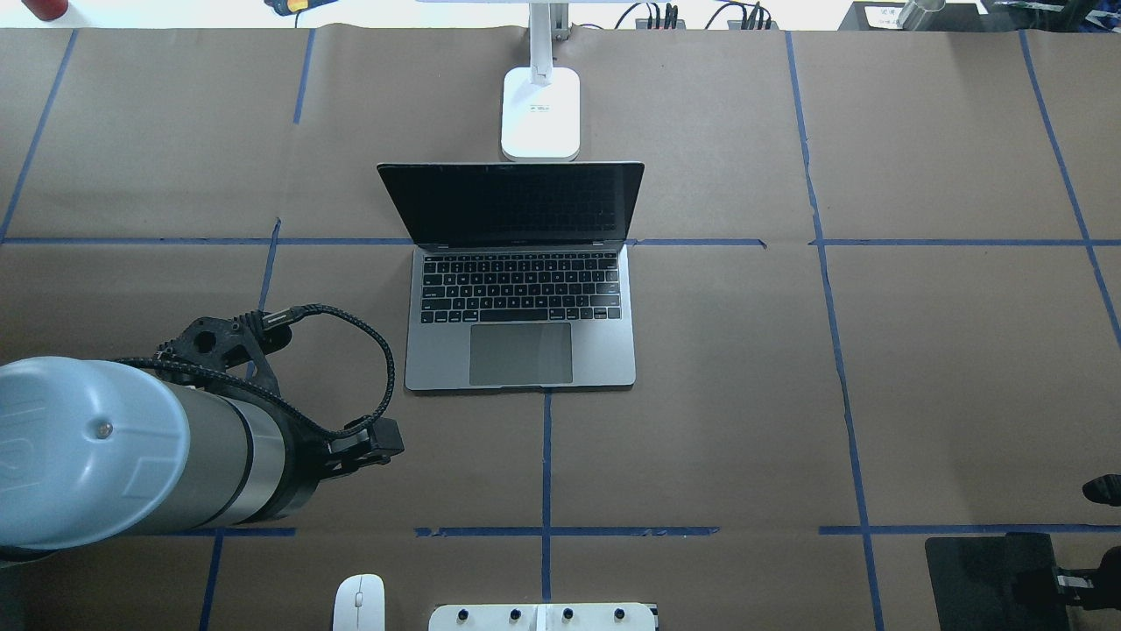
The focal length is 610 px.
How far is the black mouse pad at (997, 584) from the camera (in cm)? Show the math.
Endpoints: (933, 589), (1061, 579)
True span ≈ 13.9 cm
Span in pixels = sqrt((1061 - 933)^2 + (589 - 579)^2) = 128 px
Depth = focal length * true span / span in pixels = 610 * 13.9 / 128 = 66.2 cm
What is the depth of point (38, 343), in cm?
83.0
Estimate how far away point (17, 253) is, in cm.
87.8
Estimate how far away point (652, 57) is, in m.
1.021
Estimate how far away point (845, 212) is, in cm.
92.2
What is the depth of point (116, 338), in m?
0.834
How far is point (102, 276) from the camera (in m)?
0.869
